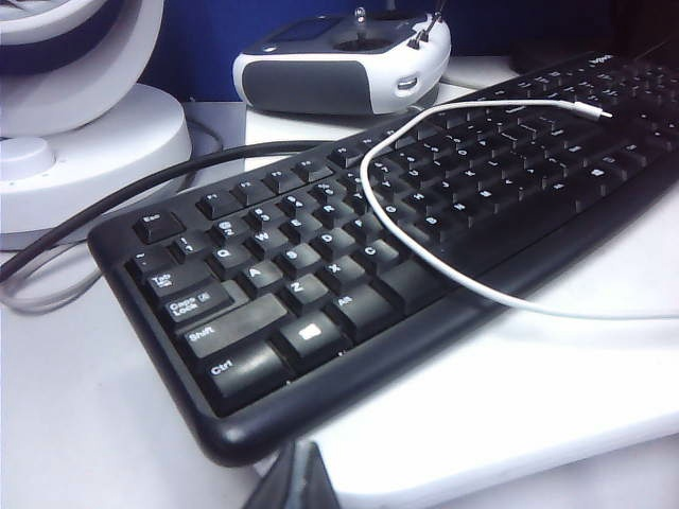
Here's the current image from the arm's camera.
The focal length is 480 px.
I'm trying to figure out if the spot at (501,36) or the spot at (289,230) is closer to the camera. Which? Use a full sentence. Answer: Of the spot at (501,36) and the spot at (289,230), the lower depth value goes to the spot at (289,230).
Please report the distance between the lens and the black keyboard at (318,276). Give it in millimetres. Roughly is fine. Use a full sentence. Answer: Measured from the camera, the black keyboard at (318,276) is 198 mm away.
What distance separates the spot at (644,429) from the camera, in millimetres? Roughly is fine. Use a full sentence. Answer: In camera coordinates, the spot at (644,429) has a depth of 167 mm.
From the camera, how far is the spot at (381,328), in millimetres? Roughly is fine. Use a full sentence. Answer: In this image, the depth of the spot at (381,328) is roughly 179 mm.
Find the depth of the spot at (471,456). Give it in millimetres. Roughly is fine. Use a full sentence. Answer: The depth of the spot at (471,456) is 157 mm.
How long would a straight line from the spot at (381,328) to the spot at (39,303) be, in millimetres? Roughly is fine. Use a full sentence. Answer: The real-world distance between the spot at (381,328) and the spot at (39,303) is approximately 228 mm.
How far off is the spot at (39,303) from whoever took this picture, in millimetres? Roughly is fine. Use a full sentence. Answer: The camera is separated from the spot at (39,303) by 291 mm.
